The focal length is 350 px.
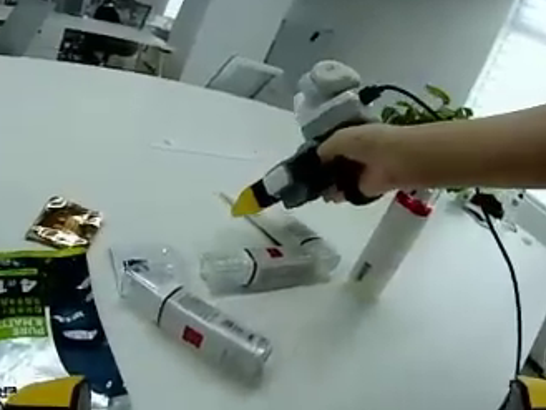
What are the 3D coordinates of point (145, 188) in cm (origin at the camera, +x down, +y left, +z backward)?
(-2.2, 16.2, -42.3)

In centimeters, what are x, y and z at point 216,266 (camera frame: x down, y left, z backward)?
(5.5, 5.2, -31.4)

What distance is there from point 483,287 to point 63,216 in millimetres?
678

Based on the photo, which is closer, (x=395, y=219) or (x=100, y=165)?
(x=395, y=219)

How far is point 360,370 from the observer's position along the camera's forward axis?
282mm

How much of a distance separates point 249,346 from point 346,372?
103 millimetres

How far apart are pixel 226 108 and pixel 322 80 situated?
702mm

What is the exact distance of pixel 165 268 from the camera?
31.0 centimetres

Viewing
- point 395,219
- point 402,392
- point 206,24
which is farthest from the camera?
point 206,24

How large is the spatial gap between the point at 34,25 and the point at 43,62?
107.8cm

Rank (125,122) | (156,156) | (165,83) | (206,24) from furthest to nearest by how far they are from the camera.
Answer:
(206,24)
(165,83)
(125,122)
(156,156)

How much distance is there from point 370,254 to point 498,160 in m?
0.18

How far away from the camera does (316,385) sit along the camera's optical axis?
25.2 centimetres

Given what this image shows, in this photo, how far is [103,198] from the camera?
0.37m

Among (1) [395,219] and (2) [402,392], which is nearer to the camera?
(2) [402,392]

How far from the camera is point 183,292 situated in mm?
252

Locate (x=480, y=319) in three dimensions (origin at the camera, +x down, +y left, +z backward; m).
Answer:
(0.174, -0.318, -0.450)

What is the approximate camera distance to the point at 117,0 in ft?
9.75

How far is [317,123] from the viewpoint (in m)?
0.34

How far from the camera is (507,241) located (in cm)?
105.6

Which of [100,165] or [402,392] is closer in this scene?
[402,392]

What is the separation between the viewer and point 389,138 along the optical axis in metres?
0.29

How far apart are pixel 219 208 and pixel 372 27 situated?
317.9 centimetres
